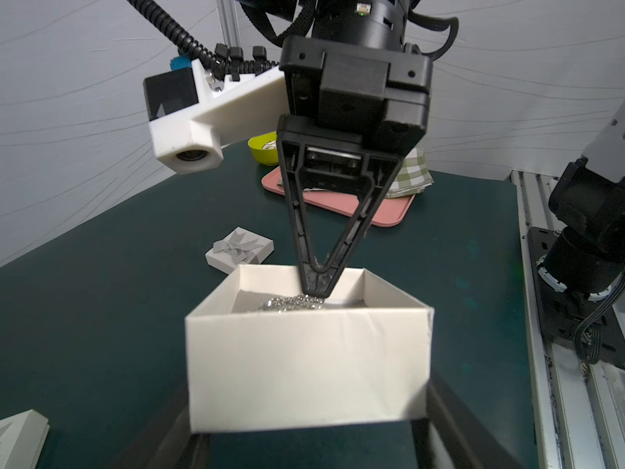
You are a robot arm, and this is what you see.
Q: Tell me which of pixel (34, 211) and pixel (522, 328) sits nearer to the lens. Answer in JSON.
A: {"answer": "pixel (522, 328)"}
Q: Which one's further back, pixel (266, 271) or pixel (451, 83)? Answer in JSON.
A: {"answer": "pixel (451, 83)"}
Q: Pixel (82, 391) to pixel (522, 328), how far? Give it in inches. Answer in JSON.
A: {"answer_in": 19.0}
